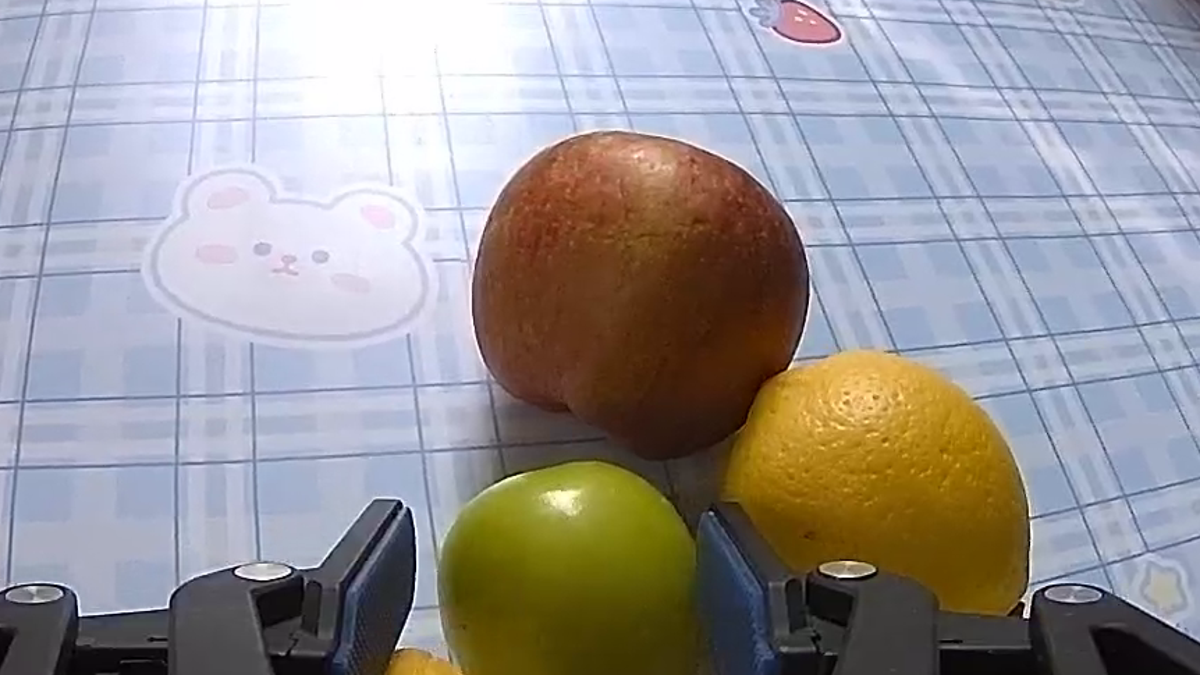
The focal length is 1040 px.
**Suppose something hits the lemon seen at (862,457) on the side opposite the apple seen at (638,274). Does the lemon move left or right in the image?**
Left.

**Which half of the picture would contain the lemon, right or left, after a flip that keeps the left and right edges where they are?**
Right.

